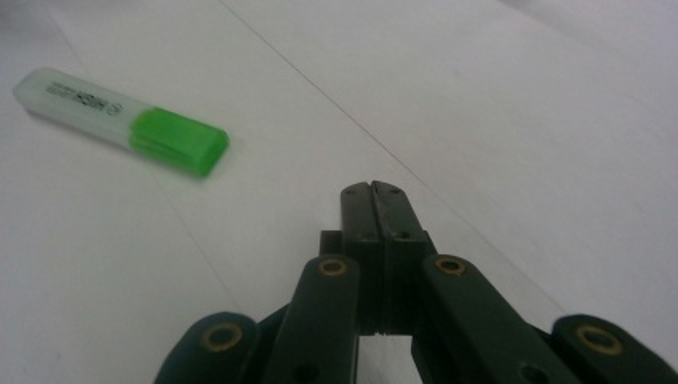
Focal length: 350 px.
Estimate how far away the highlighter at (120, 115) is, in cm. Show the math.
Physical size ≈ 2.2 cm
Endpoints: (111, 141), (127, 98)
Size in pixels = √((127 - 111)² + (141 - 98)²) = 46 px
Depth = focal length · physical size / size in pixels = 350 · 2.2 / 46 = 16.7 cm
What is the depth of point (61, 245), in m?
0.15
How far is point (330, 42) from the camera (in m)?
0.20
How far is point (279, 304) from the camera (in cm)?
13.2
